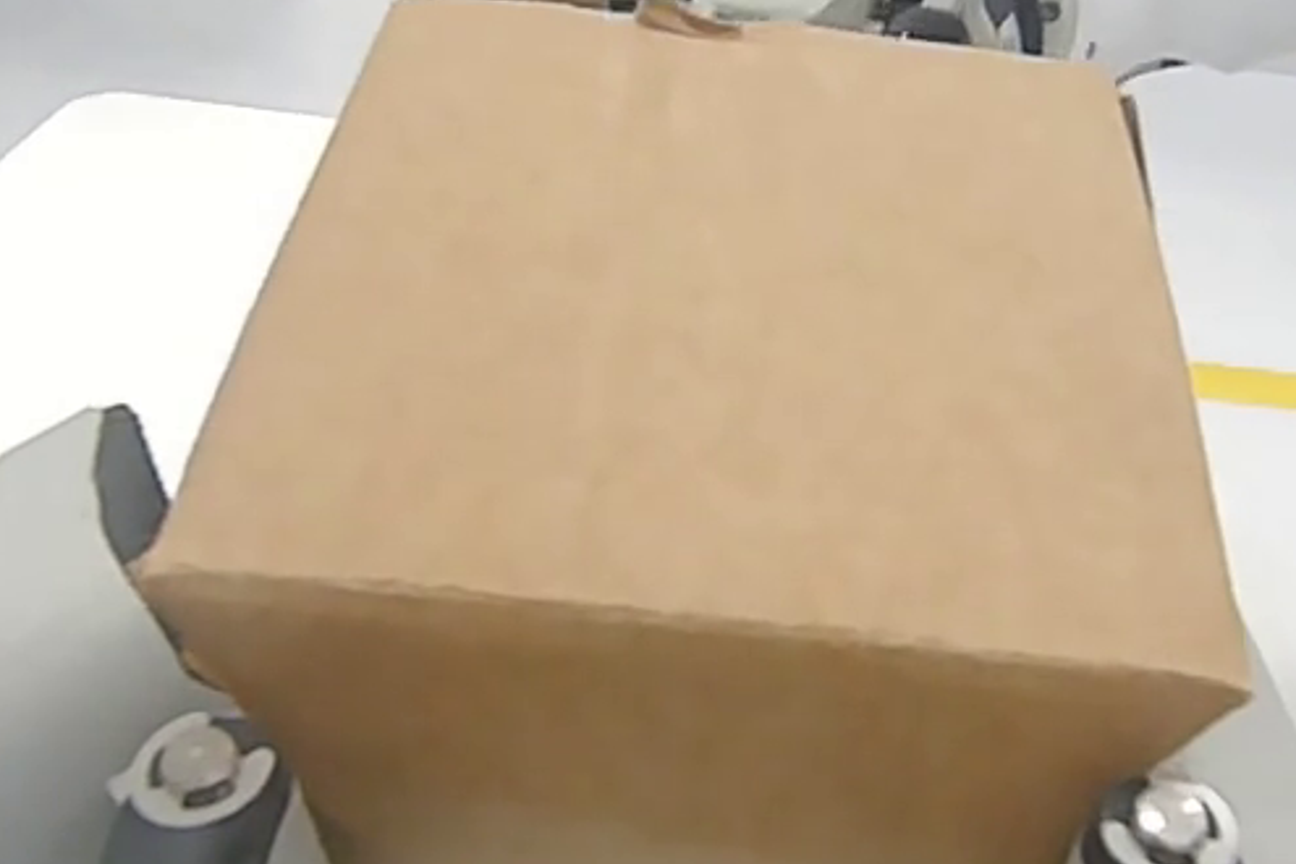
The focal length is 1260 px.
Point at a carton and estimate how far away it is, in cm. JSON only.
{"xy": [705, 407], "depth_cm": 9.1}
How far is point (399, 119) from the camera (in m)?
0.10
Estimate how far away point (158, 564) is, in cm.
8.4
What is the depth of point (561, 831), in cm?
10.5
